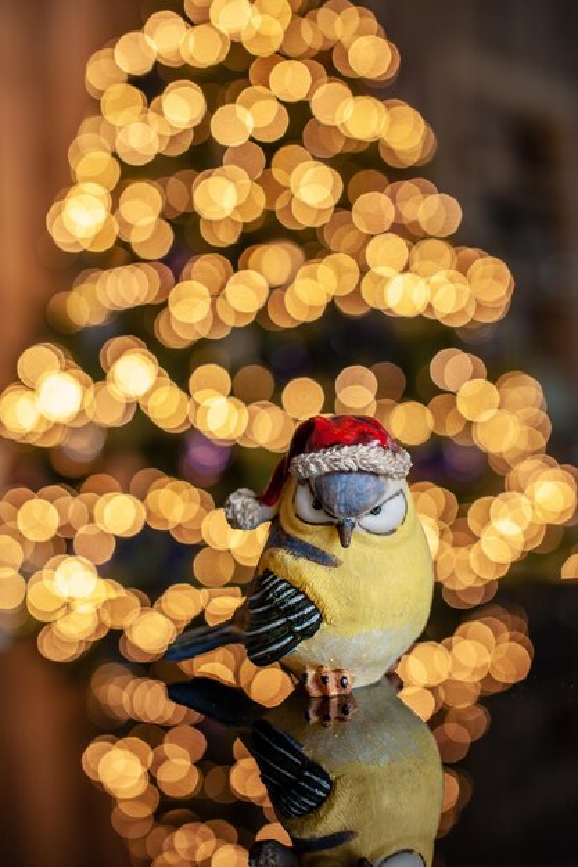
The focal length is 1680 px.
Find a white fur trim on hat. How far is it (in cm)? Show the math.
Location: (352, 461)
Opposite edges: (290, 464), (410, 460)
Apparent span = √((410 - 290)² + (464 - 460)²) = 120 px
True span ≈ 4.3 cm
Distance from the camera = focal length × true span / apparent span = 1680 × 4.3 / 120 = 60.2 cm
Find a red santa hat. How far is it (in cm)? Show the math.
Location: (319, 460)
Opposite edges: (225, 507), (387, 432)
Apparent span = √((387 - 225)² + (507 - 432)²) = 179 px
True span ≈ 6.5 cm
Distance from the camera = focal length × true span / apparent span = 1680 × 6.5 / 179 = 61.0 cm
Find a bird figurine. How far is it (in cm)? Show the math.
Location: (330, 560)
Opposite edges: (305, 687), (363, 418)
Apparent span = √((363 - 305)² + (687 - 418)²) = 275 px
True span ≈ 10.1 cm
Distance from the camera = focal length × true span / apparent span = 1680 × 10.1 / 275 = 61.7 cm
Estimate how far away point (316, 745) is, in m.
0.576
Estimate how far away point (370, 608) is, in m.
0.617
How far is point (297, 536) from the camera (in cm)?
62.5
